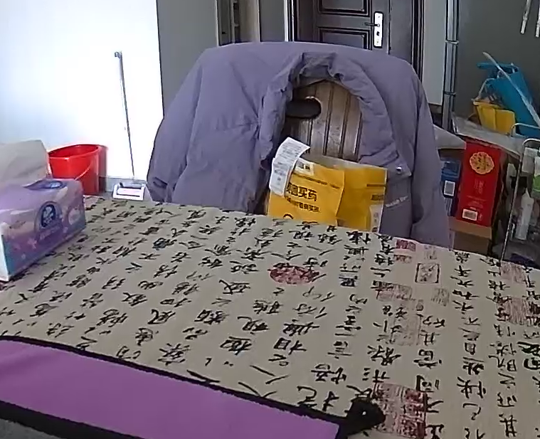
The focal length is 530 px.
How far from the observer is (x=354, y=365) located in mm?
351

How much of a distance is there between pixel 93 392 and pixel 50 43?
297.9 cm

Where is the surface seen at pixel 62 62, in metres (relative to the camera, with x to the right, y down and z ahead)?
(-1.150, -0.966, 2.831)

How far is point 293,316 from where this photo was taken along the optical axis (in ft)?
1.346

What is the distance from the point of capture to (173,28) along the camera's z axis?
280.2 centimetres

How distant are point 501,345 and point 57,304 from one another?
1.197 ft

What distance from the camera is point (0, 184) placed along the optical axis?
47.7 centimetres

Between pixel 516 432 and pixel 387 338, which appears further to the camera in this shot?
pixel 387 338

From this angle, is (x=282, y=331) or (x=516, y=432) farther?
(x=282, y=331)

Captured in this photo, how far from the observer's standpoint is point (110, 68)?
9.099 ft

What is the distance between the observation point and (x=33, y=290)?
43.8 cm

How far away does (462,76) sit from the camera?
2.714m

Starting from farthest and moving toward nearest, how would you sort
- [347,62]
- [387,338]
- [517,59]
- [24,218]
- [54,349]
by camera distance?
[517,59], [347,62], [24,218], [387,338], [54,349]

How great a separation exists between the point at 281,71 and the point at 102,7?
2.124 metres

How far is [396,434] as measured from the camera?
0.944 ft

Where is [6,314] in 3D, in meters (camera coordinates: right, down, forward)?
(-0.219, 0.073, 0.398)

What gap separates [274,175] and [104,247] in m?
0.368

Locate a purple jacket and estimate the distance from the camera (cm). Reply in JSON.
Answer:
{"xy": [247, 112], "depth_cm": 97.6}
